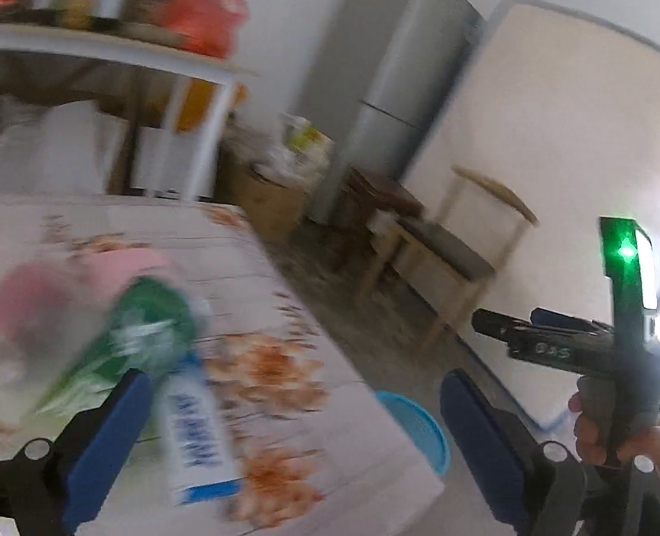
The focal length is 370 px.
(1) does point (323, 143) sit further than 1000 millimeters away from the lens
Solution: Yep
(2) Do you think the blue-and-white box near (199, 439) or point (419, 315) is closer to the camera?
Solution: Should be the blue-and-white box near (199, 439).
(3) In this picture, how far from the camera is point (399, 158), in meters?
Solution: It's roughly 2.073 meters from the lens.
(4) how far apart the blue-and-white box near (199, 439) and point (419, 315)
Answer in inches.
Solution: Close to 63.3 inches.
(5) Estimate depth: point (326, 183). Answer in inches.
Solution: 77.5 inches from the camera.
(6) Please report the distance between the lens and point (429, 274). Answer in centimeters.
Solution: That's 182.4 centimeters.
